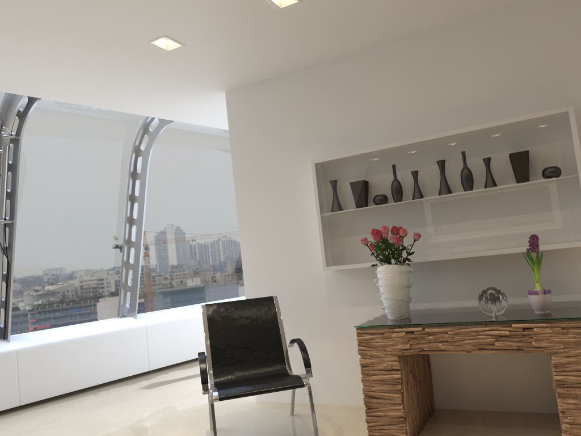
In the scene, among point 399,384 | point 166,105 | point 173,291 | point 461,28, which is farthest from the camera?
point 173,291

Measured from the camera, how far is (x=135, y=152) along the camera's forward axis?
645cm

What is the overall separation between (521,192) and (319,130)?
171cm

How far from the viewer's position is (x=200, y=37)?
3654mm

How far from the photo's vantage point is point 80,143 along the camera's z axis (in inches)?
233

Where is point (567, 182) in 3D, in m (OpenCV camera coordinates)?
(1.81, -0.23, 3.30)

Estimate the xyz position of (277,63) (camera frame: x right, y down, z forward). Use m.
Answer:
(-0.11, -1.31, 4.28)

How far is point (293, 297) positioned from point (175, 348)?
2.92 m

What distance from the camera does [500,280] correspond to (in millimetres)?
3627

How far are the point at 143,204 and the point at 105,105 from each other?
178 centimetres

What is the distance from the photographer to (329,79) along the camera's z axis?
4.30 metres

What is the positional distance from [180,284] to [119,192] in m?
1.70

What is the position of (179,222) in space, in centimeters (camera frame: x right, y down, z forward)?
(-159, 6, 720)

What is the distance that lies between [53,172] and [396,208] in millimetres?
4046

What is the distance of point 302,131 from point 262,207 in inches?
30.2

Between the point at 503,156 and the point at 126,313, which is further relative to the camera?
the point at 126,313

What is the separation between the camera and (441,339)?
306 centimetres

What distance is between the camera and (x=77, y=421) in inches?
179

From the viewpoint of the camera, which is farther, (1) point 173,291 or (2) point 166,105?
(1) point 173,291

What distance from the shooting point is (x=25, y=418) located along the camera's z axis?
4870mm

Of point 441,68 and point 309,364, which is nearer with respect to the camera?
point 309,364

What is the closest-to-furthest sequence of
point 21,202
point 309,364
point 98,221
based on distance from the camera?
point 309,364 < point 21,202 < point 98,221

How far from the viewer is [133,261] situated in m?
6.73
